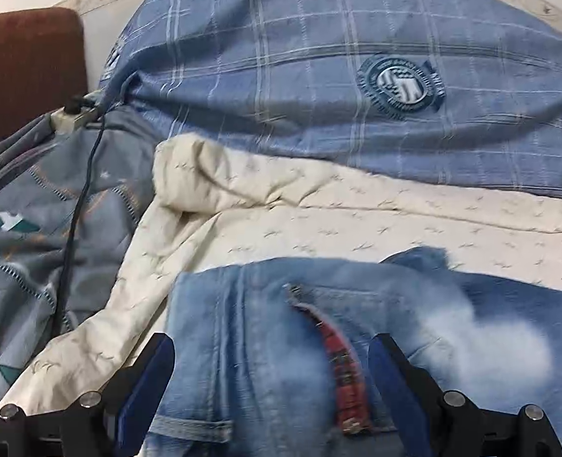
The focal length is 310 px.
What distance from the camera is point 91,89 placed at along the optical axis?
81.3 cm

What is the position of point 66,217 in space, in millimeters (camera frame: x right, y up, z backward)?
(-233, 18, -274)

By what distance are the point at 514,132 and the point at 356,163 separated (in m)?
0.33

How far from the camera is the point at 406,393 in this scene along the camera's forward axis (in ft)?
0.24

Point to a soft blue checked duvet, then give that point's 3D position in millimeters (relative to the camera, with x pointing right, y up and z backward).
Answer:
(320, 63), at (70, 288, -476)

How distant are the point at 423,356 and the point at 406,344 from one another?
17 mm

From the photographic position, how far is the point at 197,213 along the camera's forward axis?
38.9cm

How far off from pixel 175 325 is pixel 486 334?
0.25 meters

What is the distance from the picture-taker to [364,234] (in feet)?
1.19

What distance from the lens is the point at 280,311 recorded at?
199 millimetres

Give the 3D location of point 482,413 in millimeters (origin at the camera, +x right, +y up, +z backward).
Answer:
(55, -48, -57)

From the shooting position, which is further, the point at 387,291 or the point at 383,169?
the point at 383,169

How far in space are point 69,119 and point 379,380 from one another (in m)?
0.58

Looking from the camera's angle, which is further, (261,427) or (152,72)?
(152,72)

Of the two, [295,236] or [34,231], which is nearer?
[34,231]

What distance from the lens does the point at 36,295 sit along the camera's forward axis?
0.20 meters

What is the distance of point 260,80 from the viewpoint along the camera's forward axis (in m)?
0.48

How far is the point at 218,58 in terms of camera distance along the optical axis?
19.35 inches
